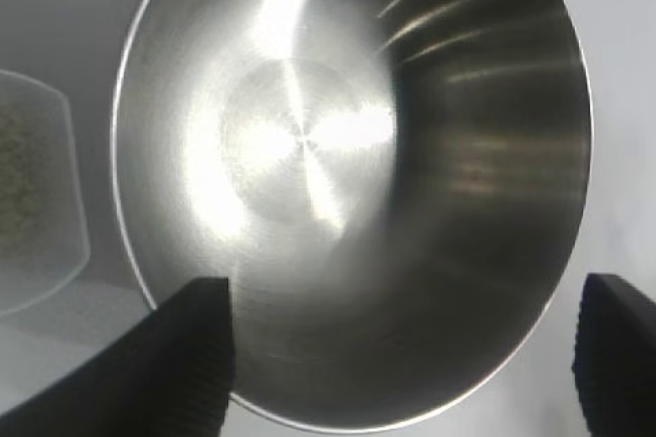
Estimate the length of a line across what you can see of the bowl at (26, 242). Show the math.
Physical size ≈ 9.2 cm
Edge pixels: (26, 77), (26, 305)
Apparent size = 305 − 77 = 228 px
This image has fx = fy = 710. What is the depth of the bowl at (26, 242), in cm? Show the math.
Depth = focal length × physical size ÷ apparent size = 710 × 9.2 ÷ 228 = 28.6 cm
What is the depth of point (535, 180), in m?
0.332
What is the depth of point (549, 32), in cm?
30.8
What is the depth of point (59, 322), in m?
0.297
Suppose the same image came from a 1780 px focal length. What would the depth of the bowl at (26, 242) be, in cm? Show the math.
Depth = focal length × physical size ÷ apparent size = 1780 × 9.2 ÷ 228 = 71.8 cm
